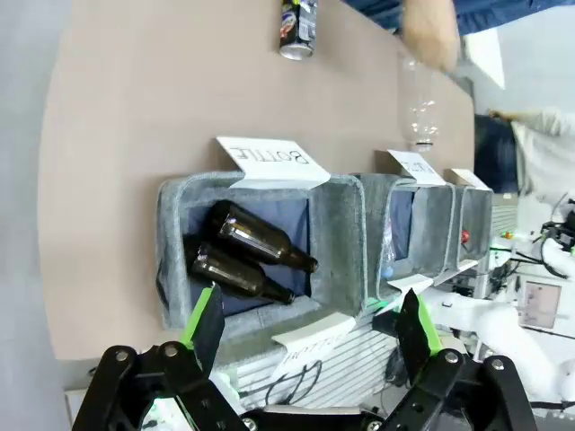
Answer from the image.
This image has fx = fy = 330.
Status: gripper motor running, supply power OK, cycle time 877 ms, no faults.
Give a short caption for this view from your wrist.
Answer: Sorting items into labelled baskets
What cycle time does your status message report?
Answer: 877 ms
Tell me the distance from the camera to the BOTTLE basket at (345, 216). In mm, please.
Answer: 483 mm
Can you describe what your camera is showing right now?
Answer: My gripper is over a row of labelled grey fabric baskets beside a tan tabletop, with two dark brown bottles in the nearest basket and a can and a clear plastic bottle on the table.
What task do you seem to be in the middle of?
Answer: It looks like I am sorting bottles and other items into labelled baskets.
